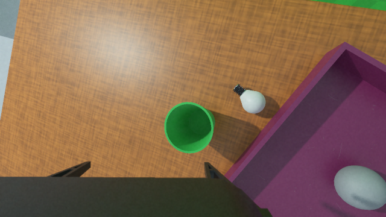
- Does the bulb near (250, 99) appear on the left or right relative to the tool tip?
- Right
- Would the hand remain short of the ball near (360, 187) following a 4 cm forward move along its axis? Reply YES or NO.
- YES
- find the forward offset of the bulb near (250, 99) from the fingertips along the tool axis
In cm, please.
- About 15.8 cm
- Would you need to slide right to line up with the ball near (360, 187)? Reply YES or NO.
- YES
